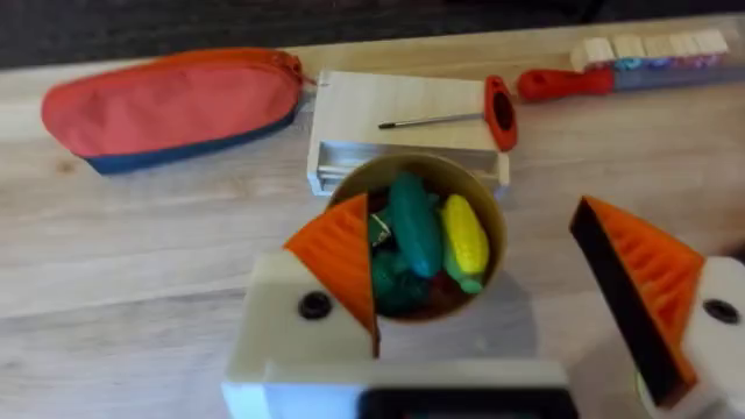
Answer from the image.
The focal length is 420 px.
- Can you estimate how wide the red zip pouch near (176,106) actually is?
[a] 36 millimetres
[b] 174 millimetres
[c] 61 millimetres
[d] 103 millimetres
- [d] 103 millimetres
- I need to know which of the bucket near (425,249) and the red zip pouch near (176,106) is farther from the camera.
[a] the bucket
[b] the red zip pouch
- [b] the red zip pouch
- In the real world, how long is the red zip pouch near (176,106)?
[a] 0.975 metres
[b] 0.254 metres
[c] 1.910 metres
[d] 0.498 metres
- [b] 0.254 metres
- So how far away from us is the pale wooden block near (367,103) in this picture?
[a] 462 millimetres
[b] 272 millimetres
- [a] 462 millimetres
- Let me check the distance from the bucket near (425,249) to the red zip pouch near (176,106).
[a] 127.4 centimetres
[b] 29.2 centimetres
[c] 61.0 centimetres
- [b] 29.2 centimetres
